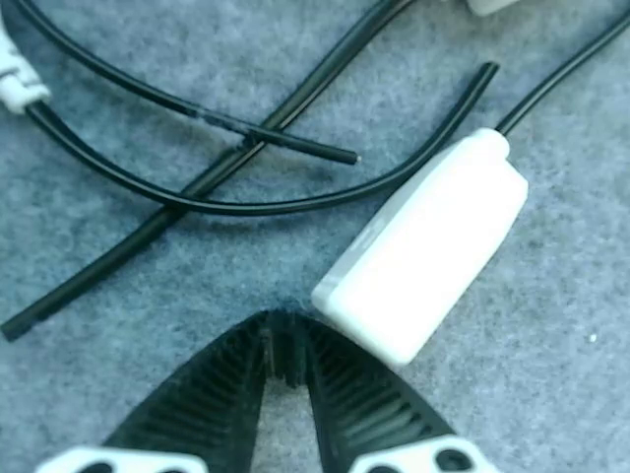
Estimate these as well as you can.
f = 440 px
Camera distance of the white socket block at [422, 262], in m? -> The depth is 0.081 metres.
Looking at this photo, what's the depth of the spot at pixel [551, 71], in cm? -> Close to 11.3 centimetres.
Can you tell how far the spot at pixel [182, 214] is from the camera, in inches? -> 4.3 inches or so.
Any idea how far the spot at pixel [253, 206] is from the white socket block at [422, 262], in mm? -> Somewhere around 44 millimetres.
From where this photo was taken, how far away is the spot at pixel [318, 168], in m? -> The spot at pixel [318, 168] sits about 0.111 metres away.
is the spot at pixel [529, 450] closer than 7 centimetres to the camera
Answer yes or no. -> no
